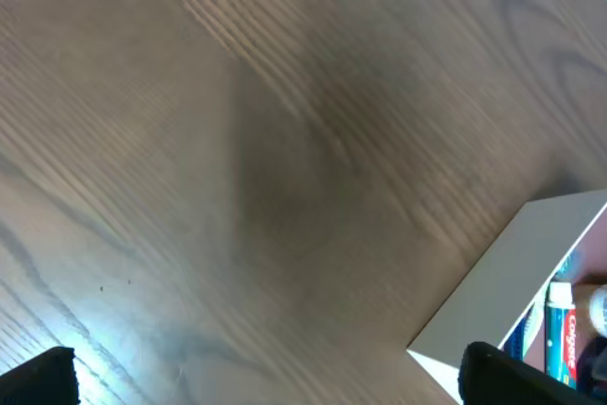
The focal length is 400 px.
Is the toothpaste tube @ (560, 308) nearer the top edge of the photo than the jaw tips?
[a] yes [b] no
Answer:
a
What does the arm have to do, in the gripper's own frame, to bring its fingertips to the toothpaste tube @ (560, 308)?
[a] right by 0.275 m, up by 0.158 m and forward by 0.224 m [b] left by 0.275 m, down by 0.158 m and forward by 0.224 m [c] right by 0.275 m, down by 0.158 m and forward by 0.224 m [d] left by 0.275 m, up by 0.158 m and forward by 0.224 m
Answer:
c
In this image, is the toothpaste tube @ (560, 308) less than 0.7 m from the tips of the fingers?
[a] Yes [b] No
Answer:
a
